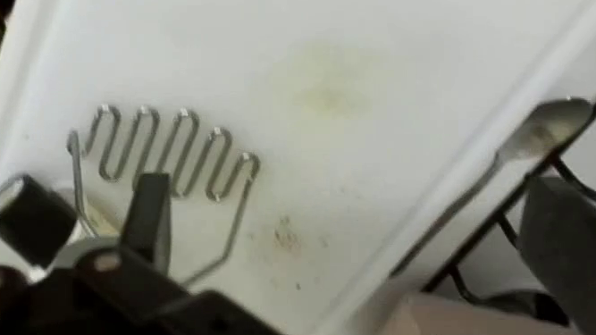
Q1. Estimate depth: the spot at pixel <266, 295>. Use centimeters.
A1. 46.7 centimeters

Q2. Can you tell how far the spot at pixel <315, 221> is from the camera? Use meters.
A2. 0.431 meters

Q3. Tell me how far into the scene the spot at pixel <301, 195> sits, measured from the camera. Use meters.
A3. 0.417 meters

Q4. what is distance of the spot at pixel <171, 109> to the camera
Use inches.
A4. 14.6 inches

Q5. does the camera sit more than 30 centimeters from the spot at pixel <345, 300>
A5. yes

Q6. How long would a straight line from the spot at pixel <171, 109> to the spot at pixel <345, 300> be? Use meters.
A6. 0.196 meters

